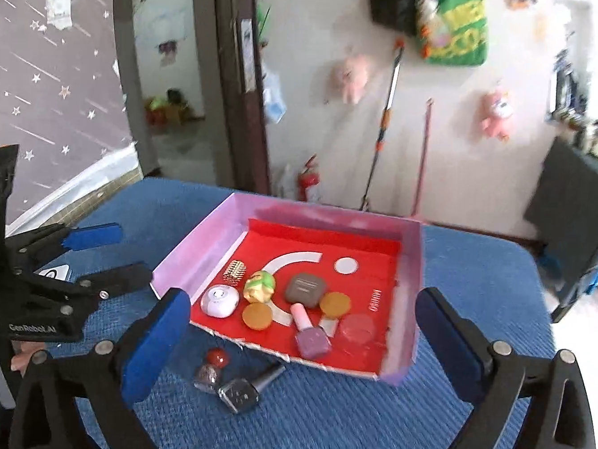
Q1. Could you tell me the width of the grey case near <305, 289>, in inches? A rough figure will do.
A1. 2 in, roughly.

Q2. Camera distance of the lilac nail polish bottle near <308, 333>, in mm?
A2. Maybe 271 mm.

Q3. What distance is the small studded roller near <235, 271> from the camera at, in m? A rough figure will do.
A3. Maybe 0.37 m.

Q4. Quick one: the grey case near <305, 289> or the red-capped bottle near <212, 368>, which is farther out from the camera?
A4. The farther one is the grey case.

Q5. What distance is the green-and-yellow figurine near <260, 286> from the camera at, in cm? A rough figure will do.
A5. Maybe 32 cm.

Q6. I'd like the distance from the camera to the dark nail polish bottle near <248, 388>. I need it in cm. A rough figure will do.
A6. About 22 cm.

